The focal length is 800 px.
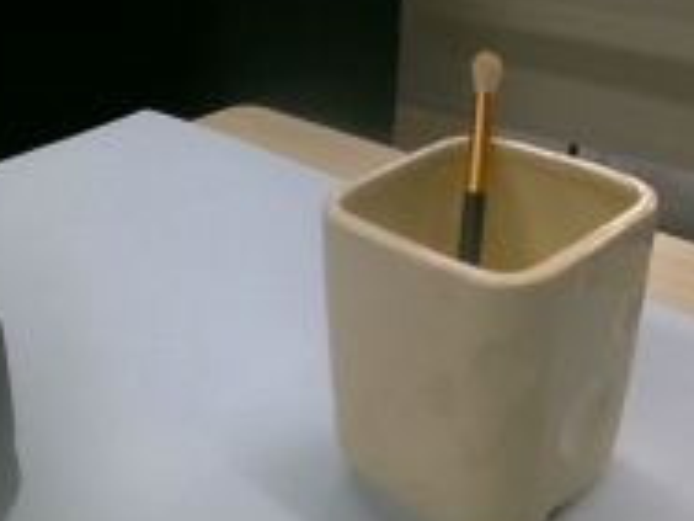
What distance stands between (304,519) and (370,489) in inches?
1.08

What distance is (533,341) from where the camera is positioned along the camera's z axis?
216 mm

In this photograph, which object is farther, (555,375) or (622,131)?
(622,131)

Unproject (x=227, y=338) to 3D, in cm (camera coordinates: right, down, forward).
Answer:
(-5.7, 3.7, 37.8)

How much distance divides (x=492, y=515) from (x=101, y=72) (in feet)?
3.041

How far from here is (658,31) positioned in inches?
55.87

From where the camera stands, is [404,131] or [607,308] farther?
[404,131]

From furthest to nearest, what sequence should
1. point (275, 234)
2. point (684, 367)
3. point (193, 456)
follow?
point (275, 234)
point (684, 367)
point (193, 456)

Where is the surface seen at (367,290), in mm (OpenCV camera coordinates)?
(6, 9, 241)

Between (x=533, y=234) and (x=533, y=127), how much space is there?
1428 millimetres

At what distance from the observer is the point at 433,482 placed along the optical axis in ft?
0.838

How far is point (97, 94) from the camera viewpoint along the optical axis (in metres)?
1.044

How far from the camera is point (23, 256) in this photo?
17.95 inches

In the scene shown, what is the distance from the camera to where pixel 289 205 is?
0.496 meters

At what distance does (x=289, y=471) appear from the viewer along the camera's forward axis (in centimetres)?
30.2

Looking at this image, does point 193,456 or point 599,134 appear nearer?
point 193,456

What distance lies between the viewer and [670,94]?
1447 millimetres

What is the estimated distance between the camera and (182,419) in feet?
1.080

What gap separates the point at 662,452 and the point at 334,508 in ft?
0.411

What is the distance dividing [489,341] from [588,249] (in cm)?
3.7

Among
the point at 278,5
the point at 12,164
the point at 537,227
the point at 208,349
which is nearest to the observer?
the point at 537,227

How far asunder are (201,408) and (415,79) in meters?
1.553

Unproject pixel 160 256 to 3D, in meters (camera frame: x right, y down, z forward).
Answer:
(-0.105, -0.002, 0.449)
